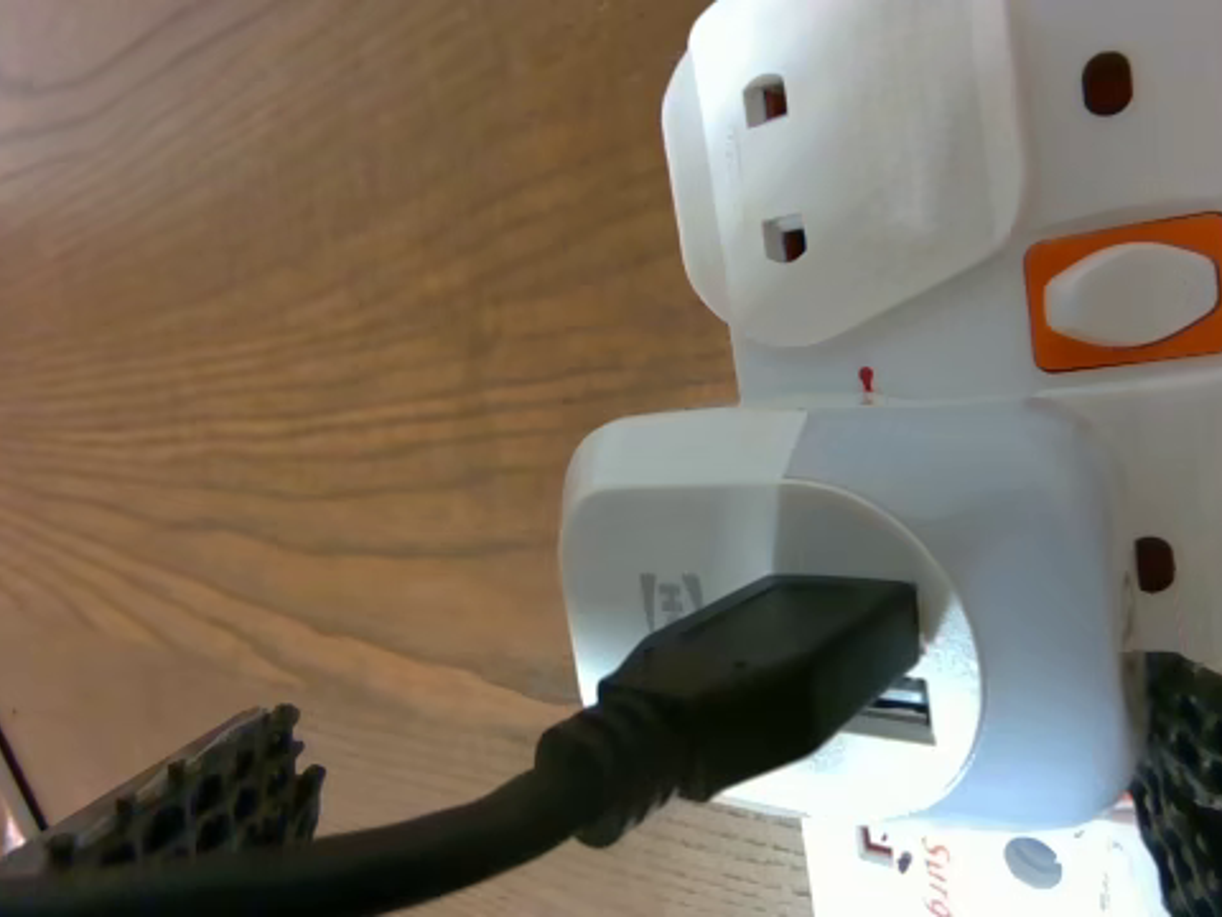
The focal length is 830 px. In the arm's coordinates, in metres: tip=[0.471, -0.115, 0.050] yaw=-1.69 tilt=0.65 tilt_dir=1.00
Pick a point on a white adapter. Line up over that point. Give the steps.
White adapter: at (1032, 592)
Spot straight below the gripper: (872, 611)
Offset right in the picture ≈ 0.035 m
Offset up in the picture ≈ 0.025 m
Picture right, in the arm's axes = (cos(yaw), sin(yaw)) = (cos(-1.69), sin(-1.69)) = (-0.119, -0.993)
Picture up, in the arm's axes = (-sin(yaw), cos(yaw)) = (0.993, -0.119)
Move = offset right × picture right + offset up × picture up = 0.035 × (-0.119, -0.993) + 0.025 × (0.993, -0.119) = (0.021, -0.038) m
New position = tip + move = (0.471, -0.115) + (0.021, -0.038) = (0.492, -0.153) m
Length of the move = √(0.021² + (-0.038)²) = 0.043 m
Already lined up (within 0.02 m)? 0.043 ≥ 0.02, so no
